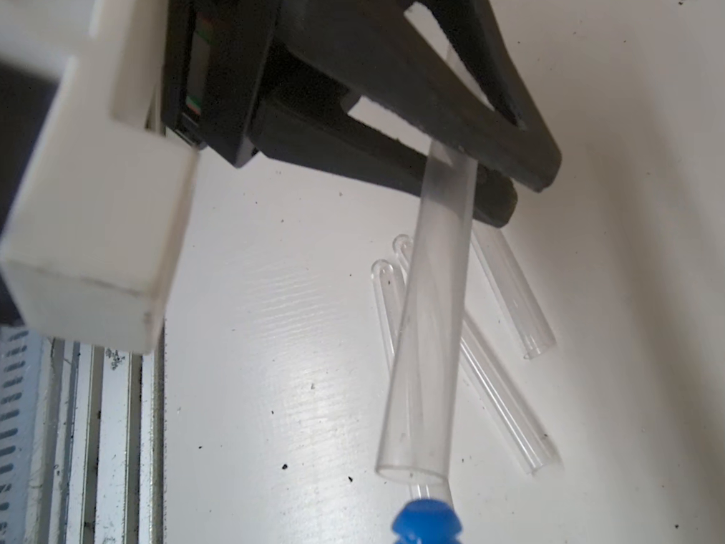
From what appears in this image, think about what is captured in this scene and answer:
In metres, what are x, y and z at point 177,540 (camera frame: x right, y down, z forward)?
(-0.103, 0.142, 0.272)

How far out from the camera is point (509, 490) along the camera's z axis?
0.738 feet

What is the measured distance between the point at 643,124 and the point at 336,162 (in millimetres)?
225

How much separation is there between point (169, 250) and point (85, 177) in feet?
0.050

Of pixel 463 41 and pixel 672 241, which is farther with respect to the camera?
pixel 672 241

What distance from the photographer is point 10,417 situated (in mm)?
344

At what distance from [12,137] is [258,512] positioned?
23.2cm

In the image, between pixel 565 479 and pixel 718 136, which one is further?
pixel 718 136

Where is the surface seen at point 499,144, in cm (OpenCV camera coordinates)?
(3.6, -3.0, 12.5)

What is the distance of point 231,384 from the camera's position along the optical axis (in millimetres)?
300

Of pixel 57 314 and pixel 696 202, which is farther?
pixel 696 202

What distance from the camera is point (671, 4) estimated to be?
30.8 centimetres

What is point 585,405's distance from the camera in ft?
0.751

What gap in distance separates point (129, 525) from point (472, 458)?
0.206 m

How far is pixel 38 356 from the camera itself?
0.357m

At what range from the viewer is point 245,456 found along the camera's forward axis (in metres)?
0.278

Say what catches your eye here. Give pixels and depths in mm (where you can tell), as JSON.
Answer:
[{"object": "blue stopper", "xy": [421, 542], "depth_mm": 80}, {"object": "clear test tube", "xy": [429, 350]}]

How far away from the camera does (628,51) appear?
0.998ft
